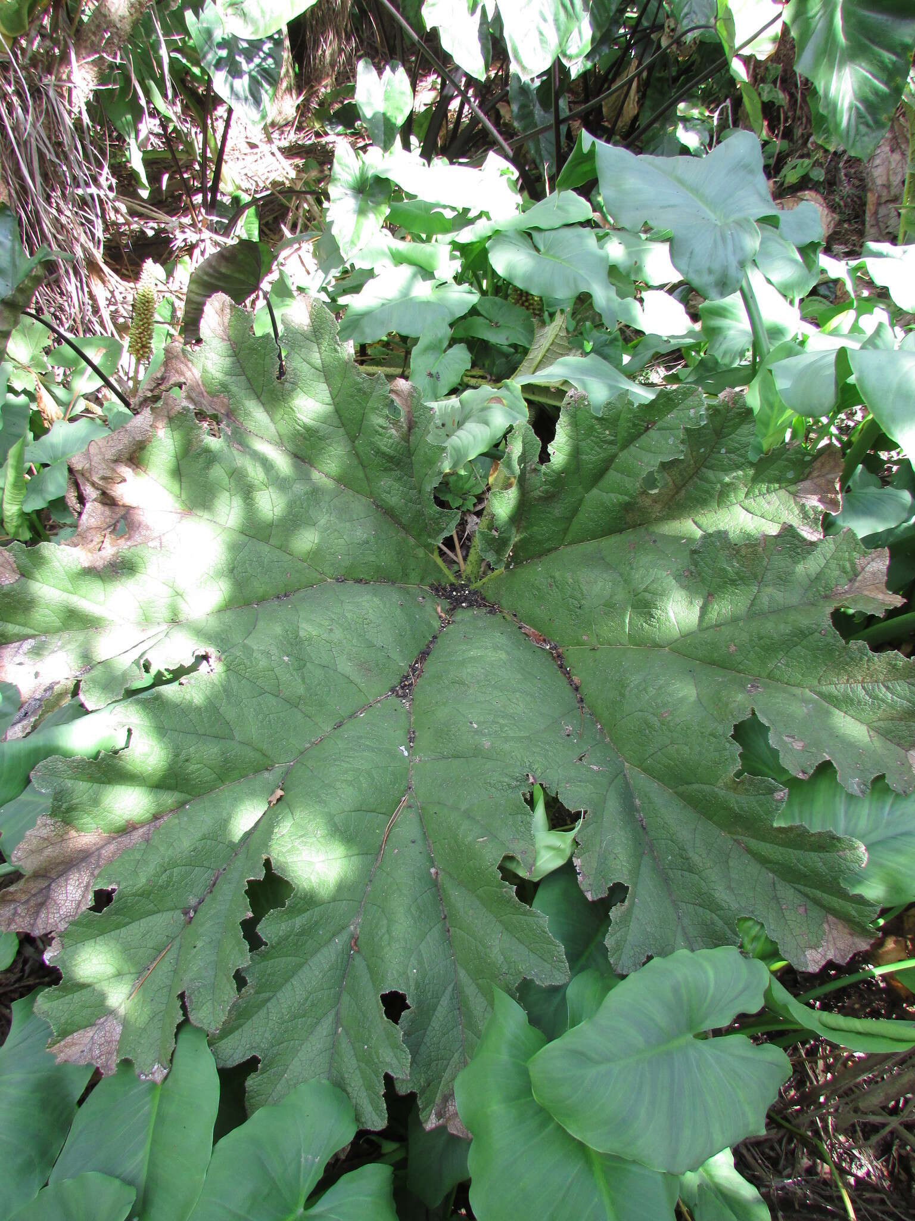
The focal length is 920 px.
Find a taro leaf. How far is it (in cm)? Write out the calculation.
Location: (665, 1063)
Opposite edges: (560, 1122), (768, 978)
Size in the image = √((768 - 560)² + (1122 - 978)²) = 253 px
Actual size ≈ 25.9 cm
Distance from the camera = focal length × actual size / size in the image = 920 × 25.9 / 253 = 94.2 cm
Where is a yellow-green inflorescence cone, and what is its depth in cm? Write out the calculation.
Location: (143, 315)
Opposite edges: (139, 360), (148, 259)
Size in the image = √((148 - 139)² + (360 - 259)²) = 101 px
Actual size ≈ 23.0 cm
Distance from the camera = focal length × actual size / size in the image = 920 × 23.0 / 101 = 209.5 cm
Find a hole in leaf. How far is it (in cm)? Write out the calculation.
Location: (264, 902)
Opposite edges: (248, 947), (272, 862)
Size in the image = √((272 - 248)² + (947 - 862)²) = 88 px
Actual size ≈ 11.4 cm
Distance from the camera = focal length × actual size / size in the image = 920 × 11.4 / 88 = 119.2 cm
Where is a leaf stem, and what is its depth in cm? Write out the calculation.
Location: (754, 321)
Opposite edges: (744, 272), (754, 372)
Size in the image = √((754 - 744)² + (372 - 272)²) = 100 px
Actual size ≈ 15.3 cm
Distance from the camera = focal length × actual size / size in the image = 920 × 15.3 / 100 = 140.8 cm
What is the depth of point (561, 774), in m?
1.195
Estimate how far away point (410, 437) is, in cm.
138.3
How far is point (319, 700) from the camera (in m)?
1.282
